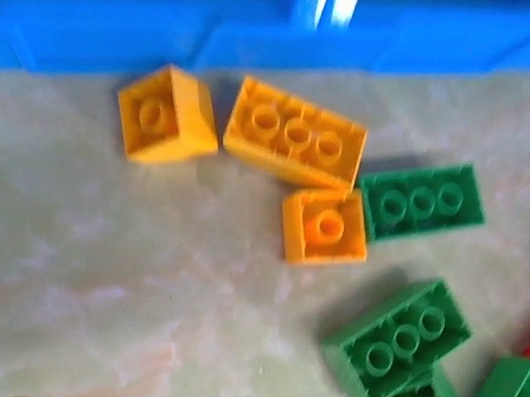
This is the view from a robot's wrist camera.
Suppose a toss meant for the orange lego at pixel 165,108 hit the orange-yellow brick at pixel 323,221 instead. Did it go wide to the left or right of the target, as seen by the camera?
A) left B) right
B)
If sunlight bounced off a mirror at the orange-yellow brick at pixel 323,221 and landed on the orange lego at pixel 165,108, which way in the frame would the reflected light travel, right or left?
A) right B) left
B)
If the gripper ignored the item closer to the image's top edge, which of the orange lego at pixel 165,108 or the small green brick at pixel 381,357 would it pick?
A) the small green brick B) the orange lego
A)
